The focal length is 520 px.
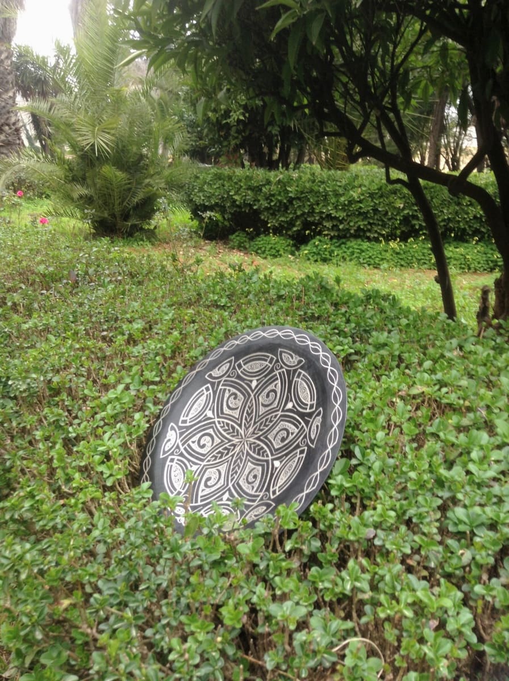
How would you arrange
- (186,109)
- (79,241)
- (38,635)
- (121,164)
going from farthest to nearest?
(186,109)
(121,164)
(79,241)
(38,635)

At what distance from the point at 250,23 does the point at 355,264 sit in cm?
592

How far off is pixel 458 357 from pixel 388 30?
5.02 feet

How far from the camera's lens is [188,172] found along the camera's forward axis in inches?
324

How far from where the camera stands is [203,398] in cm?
211

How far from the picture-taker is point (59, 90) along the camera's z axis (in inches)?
333

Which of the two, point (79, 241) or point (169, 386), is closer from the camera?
point (169, 386)

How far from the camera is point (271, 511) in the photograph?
162 centimetres

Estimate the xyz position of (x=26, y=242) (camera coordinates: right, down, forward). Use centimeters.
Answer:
(-232, -101, 527)

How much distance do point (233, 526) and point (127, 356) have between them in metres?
1.54

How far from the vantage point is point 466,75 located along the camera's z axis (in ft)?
9.13

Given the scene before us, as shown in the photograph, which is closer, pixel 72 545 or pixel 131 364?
pixel 72 545

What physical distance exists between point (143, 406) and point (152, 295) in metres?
1.39

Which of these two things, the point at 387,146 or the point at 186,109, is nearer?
the point at 186,109

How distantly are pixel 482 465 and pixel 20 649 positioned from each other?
1.22 meters

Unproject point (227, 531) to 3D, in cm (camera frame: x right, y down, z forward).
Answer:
(-7, 53, 143)

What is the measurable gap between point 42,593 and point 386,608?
2.60ft

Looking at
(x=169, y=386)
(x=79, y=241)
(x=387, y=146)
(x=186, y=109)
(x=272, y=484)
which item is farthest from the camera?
(x=387, y=146)

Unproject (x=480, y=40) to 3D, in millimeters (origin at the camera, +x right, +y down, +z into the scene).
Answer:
(940, -1249, 2148)

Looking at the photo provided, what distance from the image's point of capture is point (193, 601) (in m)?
1.17

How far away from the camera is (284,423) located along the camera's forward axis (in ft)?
6.20

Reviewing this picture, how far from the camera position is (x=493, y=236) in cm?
274

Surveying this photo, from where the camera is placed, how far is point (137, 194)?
740 cm
